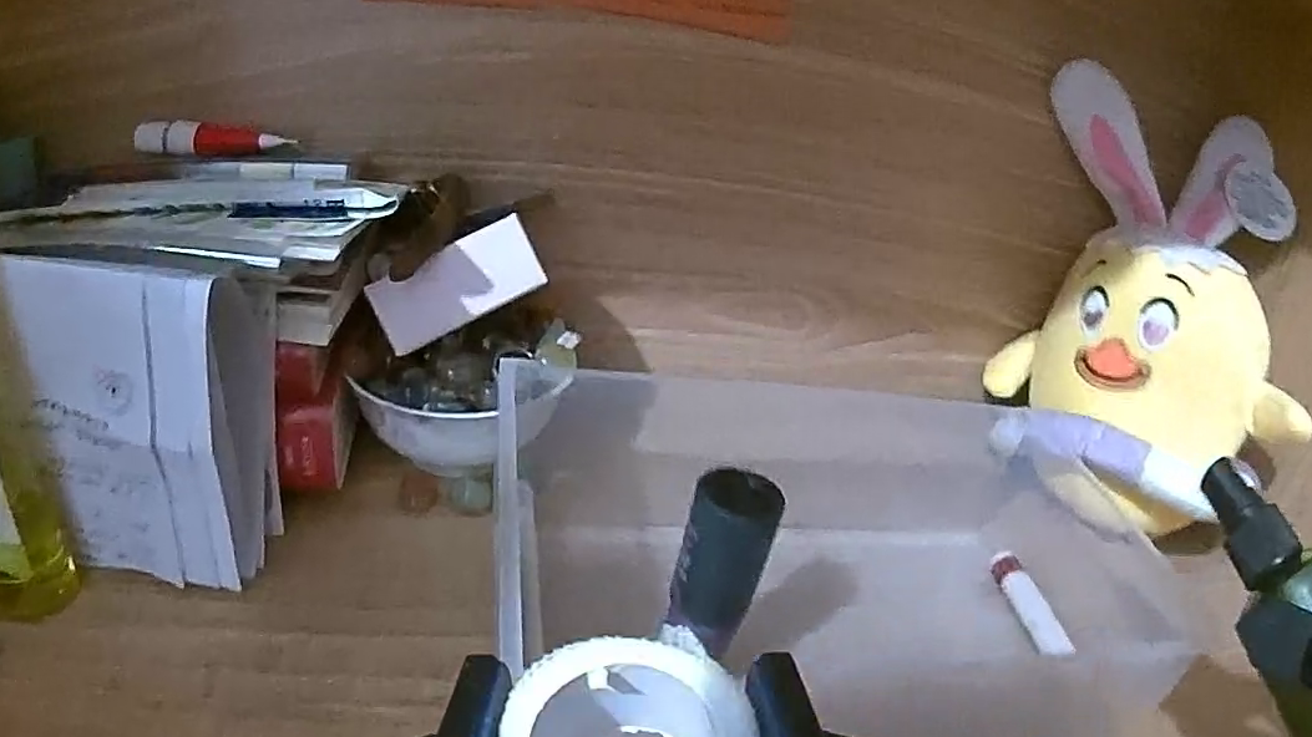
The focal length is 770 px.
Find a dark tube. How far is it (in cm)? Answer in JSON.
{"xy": [722, 558], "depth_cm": 21.5}
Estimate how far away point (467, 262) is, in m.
0.305
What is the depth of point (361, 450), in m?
0.363
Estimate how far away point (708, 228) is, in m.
0.389
